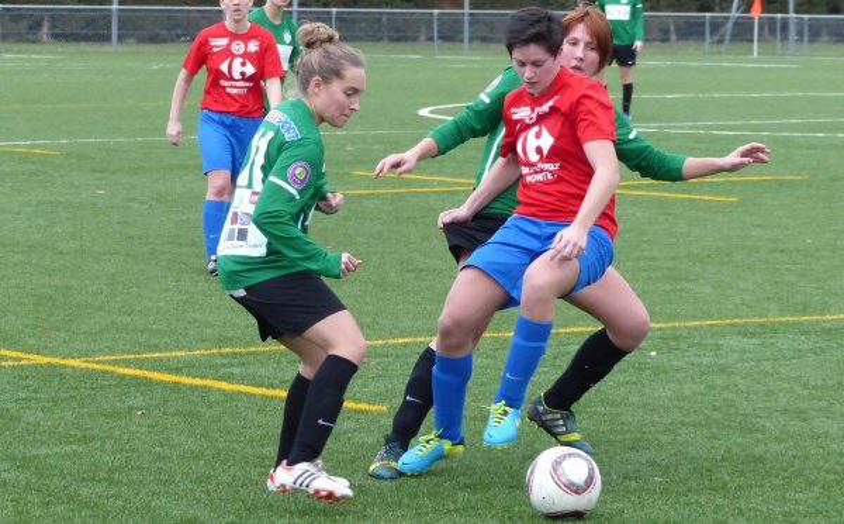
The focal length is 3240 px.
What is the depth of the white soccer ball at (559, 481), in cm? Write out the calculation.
Endpoints: (525, 481), (601, 481)
Physical size ≈ 24.9 cm
Size in the image = 601 − 525 = 76 px
Distance = focal length × physical size ÷ size in the image = 3240 × 24.9 ÷ 76 = 1061.5 cm
